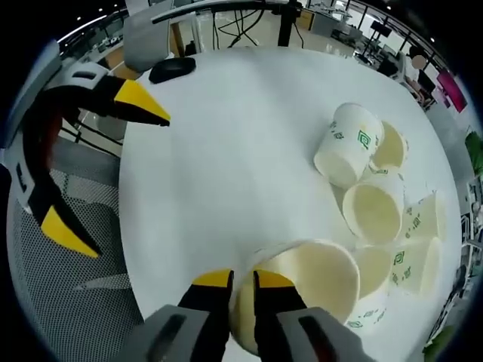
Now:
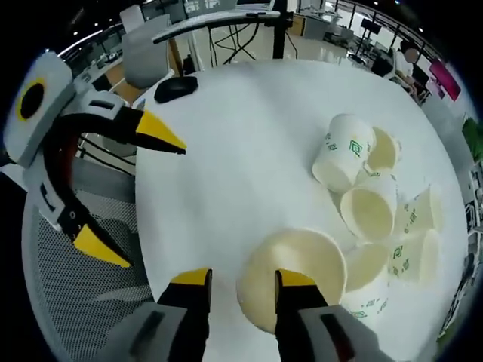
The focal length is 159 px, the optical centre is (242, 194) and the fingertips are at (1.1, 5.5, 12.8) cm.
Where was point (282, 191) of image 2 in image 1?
[279, 182]
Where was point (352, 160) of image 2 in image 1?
[360, 152]
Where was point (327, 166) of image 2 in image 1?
[331, 157]
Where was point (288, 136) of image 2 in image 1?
[289, 123]
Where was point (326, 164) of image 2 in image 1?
[330, 154]
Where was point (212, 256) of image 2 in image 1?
[199, 253]
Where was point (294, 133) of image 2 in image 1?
[297, 122]
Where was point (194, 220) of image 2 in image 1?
[181, 210]
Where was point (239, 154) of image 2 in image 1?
[234, 139]
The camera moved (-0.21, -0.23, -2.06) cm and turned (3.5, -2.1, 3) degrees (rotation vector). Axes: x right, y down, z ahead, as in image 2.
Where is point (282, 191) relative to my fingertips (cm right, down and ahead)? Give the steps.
Match in image 1: (279, 182)
Lens distortion: small
Corrected for the turn = (279, 182) rotated by (-3.5, 2.1, -3) degrees = (285, 190)
Shift in x = 285 - 282 = 3 px, too small to triangulate
Depth ≈ 18.7 cm
Right of the camera ≈ 4.9 cm
Down from the camera ≈ -0.4 cm
From the fingertips = (right, down, depth) - fingertips = (4.9, -0.4, 18.7) - (1.1, 5.5, 12.8) = (3.8, -5.9, 5.9) cm
Between the fingers? no
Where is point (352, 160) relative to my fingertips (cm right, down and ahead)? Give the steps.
Match in image 1: (360, 152)
Lens distortion: too large to triangulate
Depth ≈ 13.7 cm
Right of the camera ≈ 11.8 cm
Down from the camera ≈ -3.6 cm
From the fingertips = (right, down, depth) - fingertips = (11.8, -3.6, 13.7) - (1.1, 5.5, 12.8) = (10.7, -9.1, 0.9) cm
Between the fingers? no
